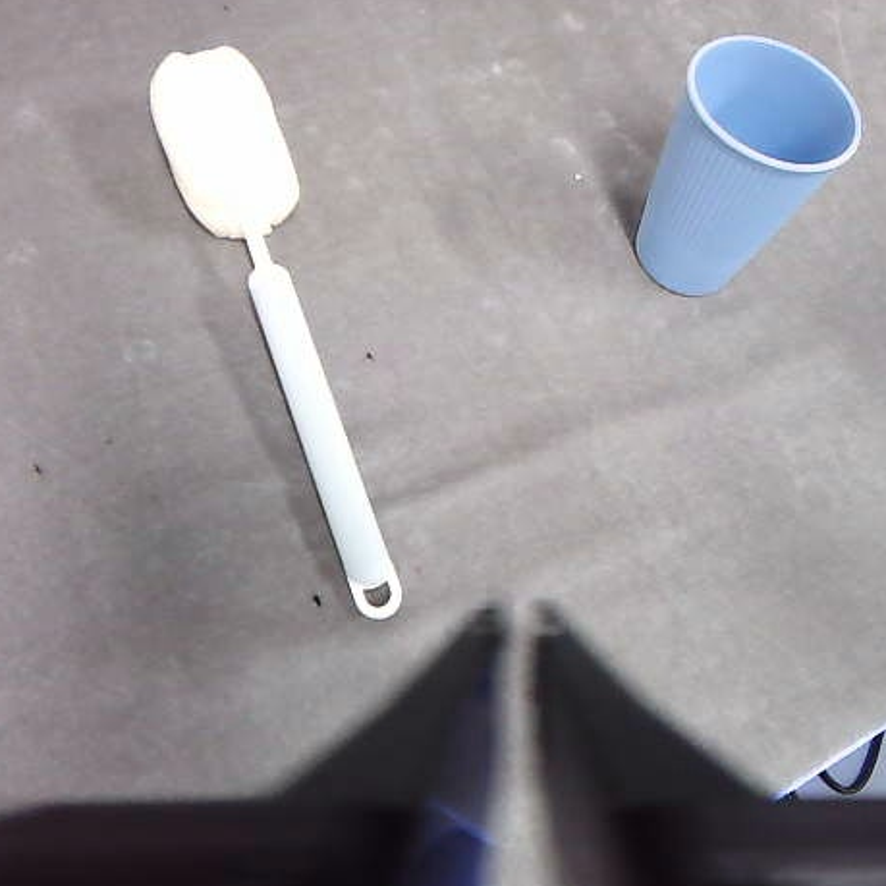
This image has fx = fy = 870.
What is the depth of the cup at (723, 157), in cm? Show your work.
Physical size ~ 7.1 cm
Opposite edges: (677, 112), (786, 219)
Size in pixels = sqrt((786 - 677)**2 + (219 - 112)**2) = 153 px
Distance from the camera = focal length * physical size / size in pixels = 870 * 7.1 / 153 = 40.4 cm
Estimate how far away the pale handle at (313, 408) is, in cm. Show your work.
Physical size ~ 16.5 cm
Opposite edges: (265, 266), (385, 616)
Size in pixels = sqrt((385 - 265)**2 + (616 - 266)**2) = 370 px
Distance from the camera = focal length * physical size / size in pixels = 870 * 16.5 / 370 = 38.8 cm
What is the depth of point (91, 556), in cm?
34.4
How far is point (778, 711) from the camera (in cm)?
37.7
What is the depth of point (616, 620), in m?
0.379
